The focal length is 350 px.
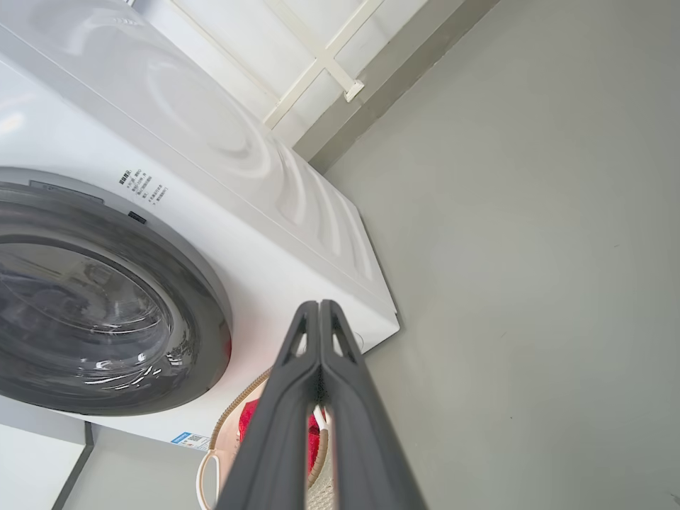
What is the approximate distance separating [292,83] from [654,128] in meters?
1.117

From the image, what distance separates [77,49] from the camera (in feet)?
1.390

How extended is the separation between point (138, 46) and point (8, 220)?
36.5 cm

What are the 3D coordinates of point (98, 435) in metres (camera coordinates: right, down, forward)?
(-1.326, 0.989, 1.713)

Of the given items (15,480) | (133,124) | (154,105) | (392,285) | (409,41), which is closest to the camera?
(133,124)

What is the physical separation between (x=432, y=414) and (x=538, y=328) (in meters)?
0.207

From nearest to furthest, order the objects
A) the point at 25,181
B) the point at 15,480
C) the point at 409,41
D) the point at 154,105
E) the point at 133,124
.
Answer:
1. the point at 25,181
2. the point at 133,124
3. the point at 154,105
4. the point at 409,41
5. the point at 15,480

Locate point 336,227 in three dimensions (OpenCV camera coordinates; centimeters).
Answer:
(-1.1, -5.7, 76.3)

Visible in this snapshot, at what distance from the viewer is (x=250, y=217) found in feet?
1.617

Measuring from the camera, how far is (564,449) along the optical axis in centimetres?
42.0

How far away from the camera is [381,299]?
2.256ft

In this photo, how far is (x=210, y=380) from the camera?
1.927 ft

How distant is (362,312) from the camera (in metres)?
0.615

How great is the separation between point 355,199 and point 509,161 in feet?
1.511

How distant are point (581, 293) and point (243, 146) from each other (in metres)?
0.593

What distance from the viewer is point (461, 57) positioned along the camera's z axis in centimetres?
112.2

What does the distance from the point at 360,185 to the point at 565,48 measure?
57.9cm

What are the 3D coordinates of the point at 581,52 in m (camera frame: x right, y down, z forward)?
(0.491, -0.413, 0.775)

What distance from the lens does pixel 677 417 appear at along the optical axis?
373mm

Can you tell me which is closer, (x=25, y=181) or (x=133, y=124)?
(x=25, y=181)

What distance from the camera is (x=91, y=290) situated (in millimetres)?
496

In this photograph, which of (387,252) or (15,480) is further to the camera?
(15,480)
